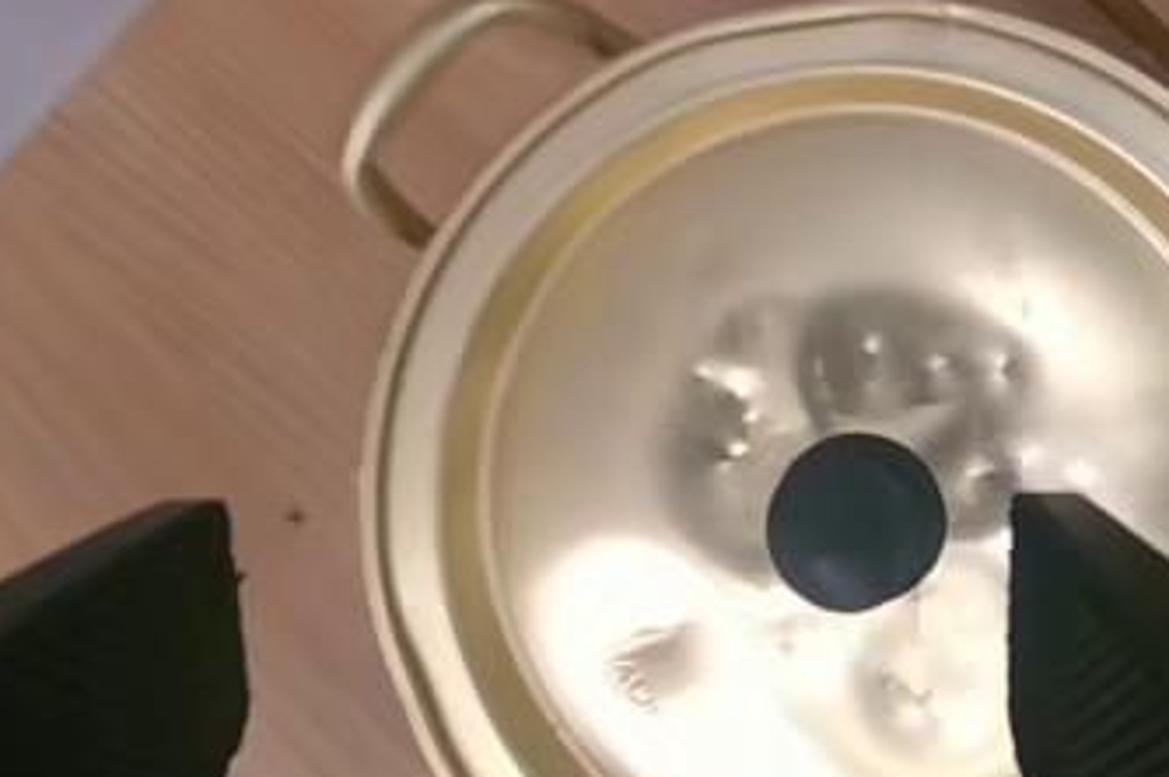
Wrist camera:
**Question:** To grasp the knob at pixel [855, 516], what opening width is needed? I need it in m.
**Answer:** ~0.024 m.

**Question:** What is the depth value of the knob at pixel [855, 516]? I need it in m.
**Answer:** ~0.175 m.

